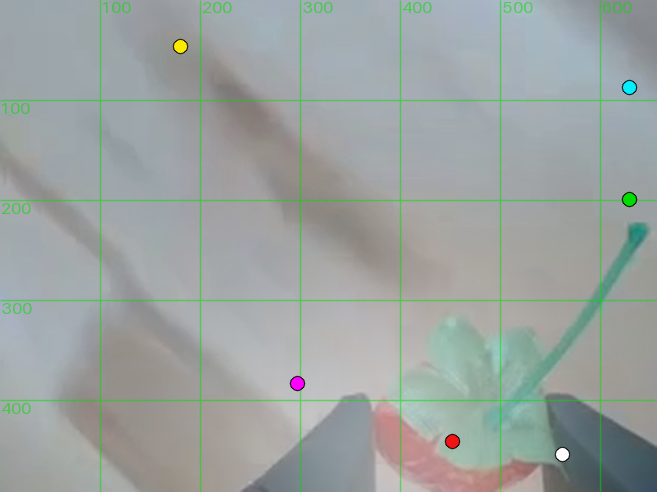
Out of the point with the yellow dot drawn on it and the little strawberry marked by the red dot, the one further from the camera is the point with the yellow dot drawn on it.
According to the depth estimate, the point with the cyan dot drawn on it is 0.108 metres from the camera.
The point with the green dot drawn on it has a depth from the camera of 0.110 metres.
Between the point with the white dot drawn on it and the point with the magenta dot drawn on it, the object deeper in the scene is the point with the magenta dot drawn on it.
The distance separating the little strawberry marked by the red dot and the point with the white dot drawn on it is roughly 0.014 metres.
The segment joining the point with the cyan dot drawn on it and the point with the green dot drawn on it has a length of 0.018 metres.
